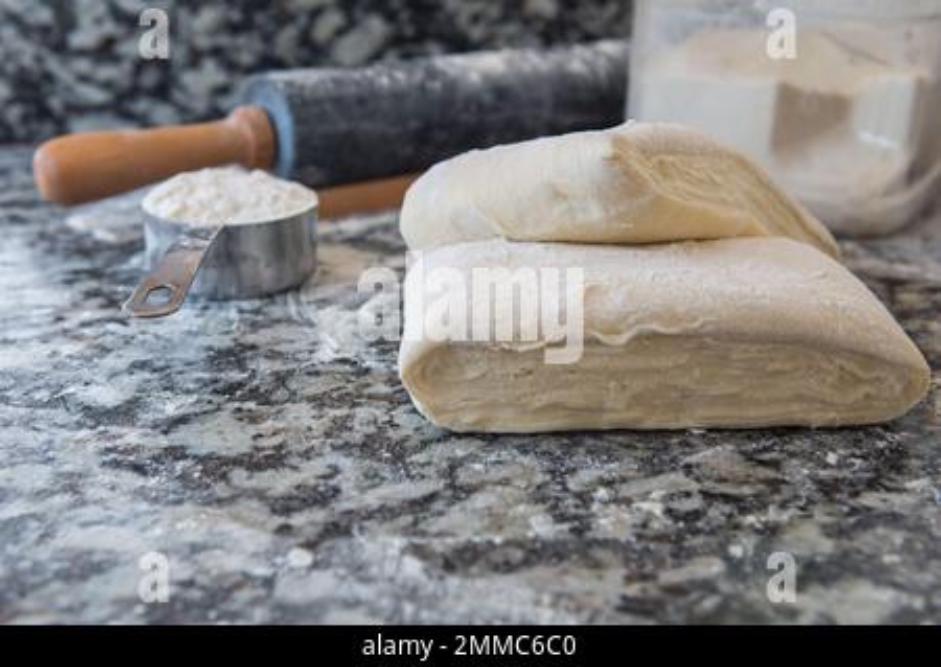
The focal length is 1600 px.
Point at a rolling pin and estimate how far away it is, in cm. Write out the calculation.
Pixel: (356, 124)
Opposite edges: (34, 174), (624, 82)
Size in pixels = sqrt((624 - 34)^2 + (174 - 82)^2) = 597 px
Real size: about 28.3 cm
Depth = focal length * real size / size in pixels = 1600 * 28.3 / 597 = 75.8 cm
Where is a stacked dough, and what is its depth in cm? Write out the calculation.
Pixel: (643, 295)
Opposite edges: (408, 241), (923, 358)
Size in pixels = sqrt((923 - 408)^2 + (358 - 241)^2) = 528 px
Real size: about 18.1 cm
Depth = focal length * real size / size in pixels = 1600 * 18.1 / 528 = 54.8 cm
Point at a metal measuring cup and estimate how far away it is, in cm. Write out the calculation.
Pixel: (222, 262)
Opposite edges: (141, 281), (314, 243)
Size in pixels = sqrt((314 - 141)^2 + (281 - 243)^2) = 177 px
Real size: about 7.1 cm
Depth = focal length * real size / size in pixels = 1600 * 7.1 / 177 = 64.2 cm
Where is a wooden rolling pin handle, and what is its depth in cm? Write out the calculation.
Pixel: (149, 155)
Opposite edges: (34, 176), (272, 134)
Size in pixels = sqrt((272 - 34)^2 + (176 - 134)^2) = 242 px
Real size: about 10.6 cm
Depth = focal length * real size / size in pixels = 1600 * 10.6 / 242 = 70.1 cm
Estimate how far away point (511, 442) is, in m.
0.54
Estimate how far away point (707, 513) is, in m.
0.51
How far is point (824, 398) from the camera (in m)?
0.55
